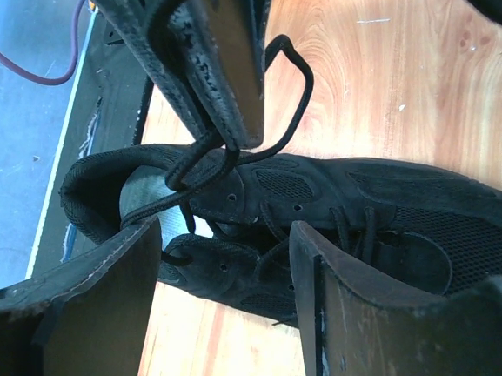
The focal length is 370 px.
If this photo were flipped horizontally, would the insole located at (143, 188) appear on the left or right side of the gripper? right
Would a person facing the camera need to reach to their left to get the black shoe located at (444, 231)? yes
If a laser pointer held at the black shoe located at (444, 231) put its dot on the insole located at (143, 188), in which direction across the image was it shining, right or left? left
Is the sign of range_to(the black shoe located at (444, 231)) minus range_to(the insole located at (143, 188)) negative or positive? negative
